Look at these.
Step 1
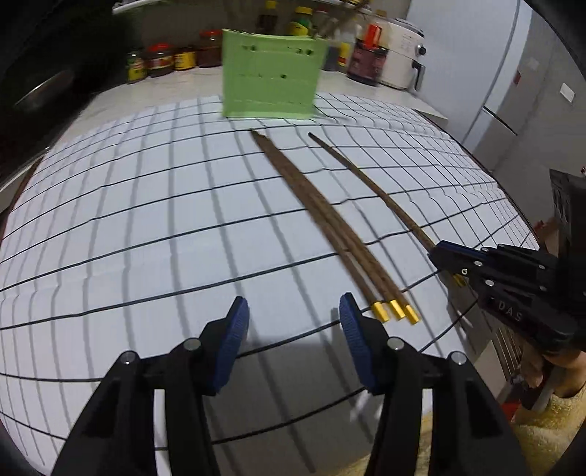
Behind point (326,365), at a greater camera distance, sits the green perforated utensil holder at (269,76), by 11.5 cm.
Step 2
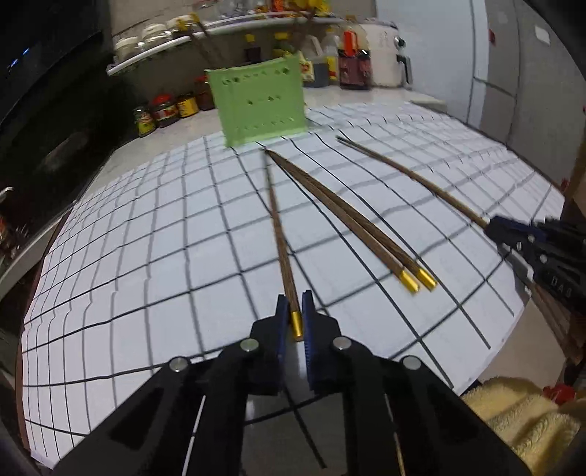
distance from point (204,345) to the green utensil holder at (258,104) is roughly 31.5 cm
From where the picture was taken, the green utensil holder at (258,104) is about 28.4 cm away.
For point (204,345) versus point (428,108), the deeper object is point (428,108).
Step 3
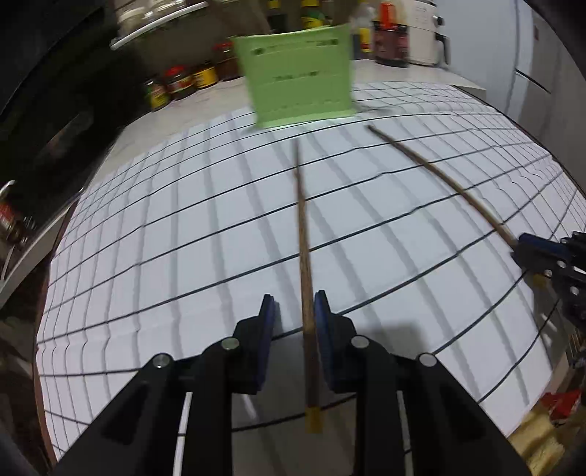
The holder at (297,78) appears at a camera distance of 21.4 cm.
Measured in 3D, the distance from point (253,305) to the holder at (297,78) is 25.1 cm.
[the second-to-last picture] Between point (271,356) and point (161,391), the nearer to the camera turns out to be point (161,391).
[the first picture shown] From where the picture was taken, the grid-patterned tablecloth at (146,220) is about 15.8 cm away.
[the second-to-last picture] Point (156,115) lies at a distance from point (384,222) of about 78.6 cm.
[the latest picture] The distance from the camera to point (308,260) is 14.6 cm.
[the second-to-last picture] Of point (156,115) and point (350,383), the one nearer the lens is point (350,383).
